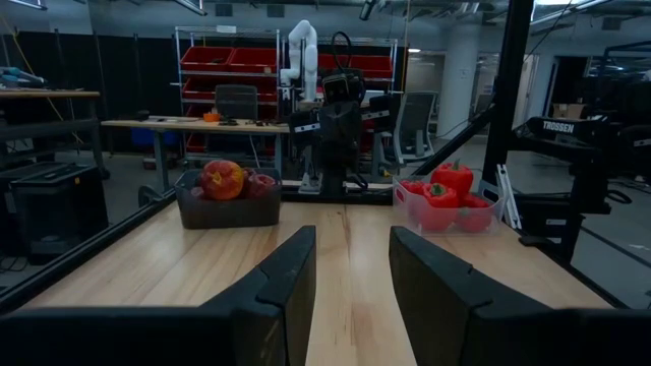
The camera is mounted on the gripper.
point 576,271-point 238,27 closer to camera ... point 576,271
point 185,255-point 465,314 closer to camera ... point 465,314
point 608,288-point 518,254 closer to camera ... point 518,254
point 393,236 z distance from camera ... 10.3 cm
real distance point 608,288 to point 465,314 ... 242.6 cm
